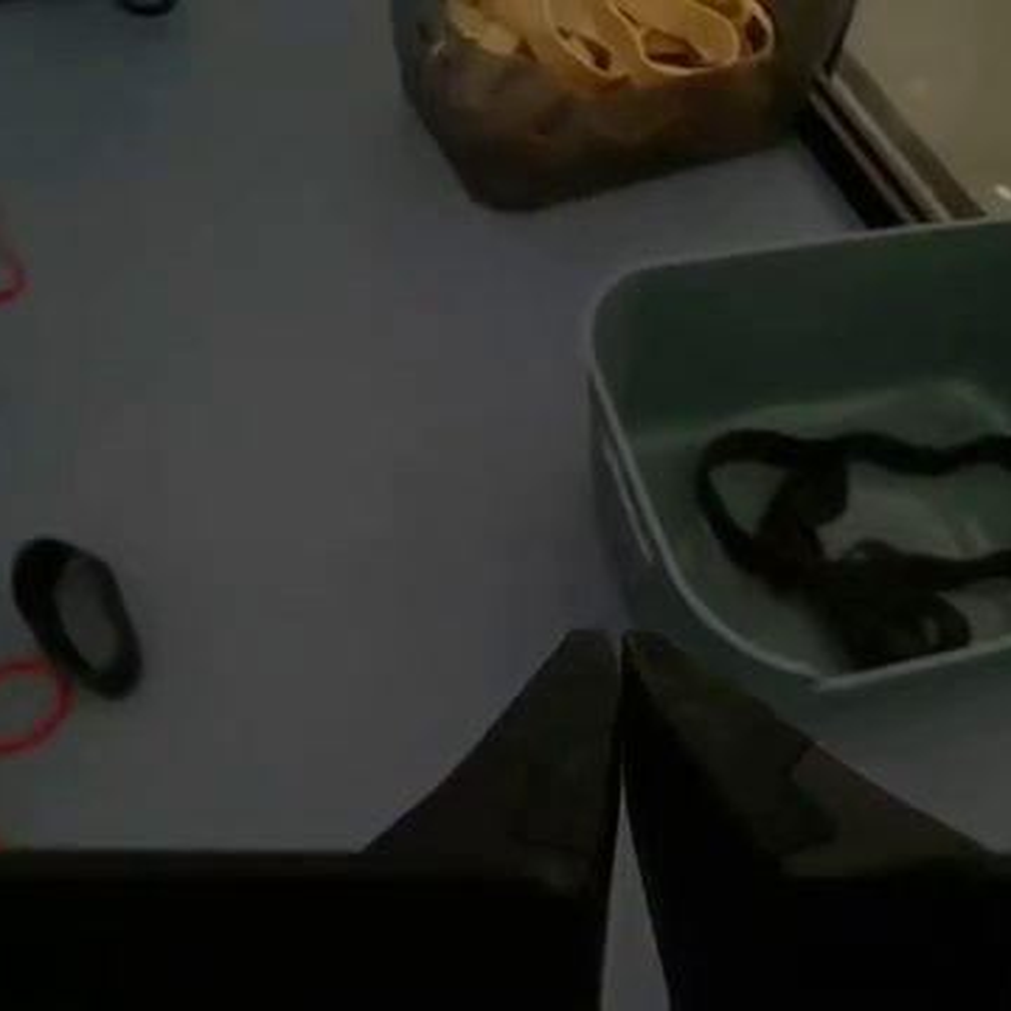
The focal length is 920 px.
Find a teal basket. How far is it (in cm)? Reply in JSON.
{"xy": [950, 335], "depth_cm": 35.7}
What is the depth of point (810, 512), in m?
0.329
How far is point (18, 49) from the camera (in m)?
0.460
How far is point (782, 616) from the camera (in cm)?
31.7
